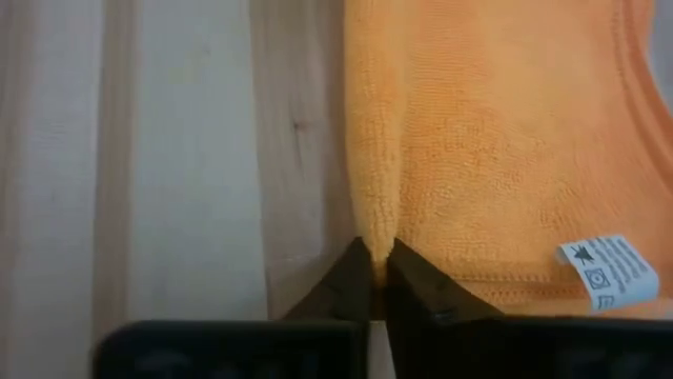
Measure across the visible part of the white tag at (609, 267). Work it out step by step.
Real span ≈ 2.4 cm
Edges: (602, 236), (619, 306)
Span in pixels = sqrt((619 - 602)^2 + (306 - 236)^2) = 72 px
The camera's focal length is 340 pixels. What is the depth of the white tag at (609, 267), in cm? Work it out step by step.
Distance = focal length * real span / span in pixels = 340 * 2.4 / 72 = 11.3 cm
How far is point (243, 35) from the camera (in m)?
0.105
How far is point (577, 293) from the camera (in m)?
0.113
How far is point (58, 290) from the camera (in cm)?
7.8
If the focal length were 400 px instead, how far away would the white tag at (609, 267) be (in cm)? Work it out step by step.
Distance = focal length * real span / span in pixels = 400 * 2.4 / 72 = 13.3 cm
